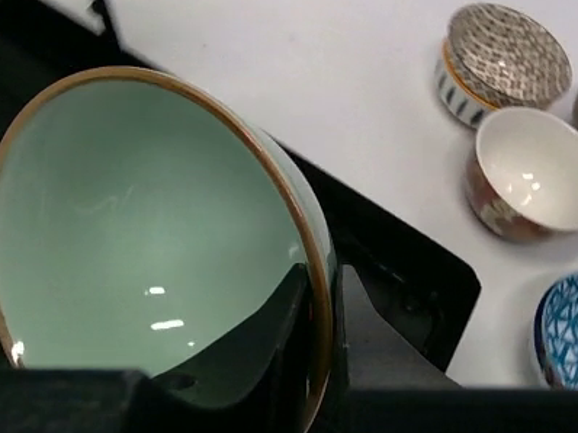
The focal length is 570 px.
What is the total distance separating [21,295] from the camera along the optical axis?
0.18m

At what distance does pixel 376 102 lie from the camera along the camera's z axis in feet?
1.67

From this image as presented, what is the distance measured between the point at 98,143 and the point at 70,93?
1.7cm

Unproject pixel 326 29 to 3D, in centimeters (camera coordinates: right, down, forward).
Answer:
(3.6, -18.0, 54.5)

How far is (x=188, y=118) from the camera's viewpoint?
0.502 feet

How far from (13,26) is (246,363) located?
1.310ft

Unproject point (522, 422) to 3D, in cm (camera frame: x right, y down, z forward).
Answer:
(1.3, 1.2, 3.1)

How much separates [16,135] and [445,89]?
1.324 feet

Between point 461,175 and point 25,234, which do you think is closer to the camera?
point 25,234

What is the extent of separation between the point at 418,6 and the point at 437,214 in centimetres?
26.1

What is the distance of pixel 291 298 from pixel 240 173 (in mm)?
55

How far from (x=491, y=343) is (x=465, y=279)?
117 millimetres

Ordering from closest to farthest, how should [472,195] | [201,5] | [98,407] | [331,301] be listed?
[98,407] → [331,301] → [472,195] → [201,5]

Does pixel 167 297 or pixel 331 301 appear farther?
pixel 167 297

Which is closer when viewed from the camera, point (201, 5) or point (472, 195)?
point (472, 195)

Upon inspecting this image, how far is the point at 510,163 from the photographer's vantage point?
474 millimetres

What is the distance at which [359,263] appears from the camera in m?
0.38

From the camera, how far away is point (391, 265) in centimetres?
36.4

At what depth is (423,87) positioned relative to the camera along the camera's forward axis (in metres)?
0.53

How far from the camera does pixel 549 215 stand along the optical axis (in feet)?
1.52

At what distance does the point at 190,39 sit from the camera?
0.51 meters

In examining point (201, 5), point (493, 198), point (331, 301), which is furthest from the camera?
point (201, 5)

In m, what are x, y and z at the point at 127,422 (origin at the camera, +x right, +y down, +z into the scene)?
(-0.009, 0.012, 0.034)
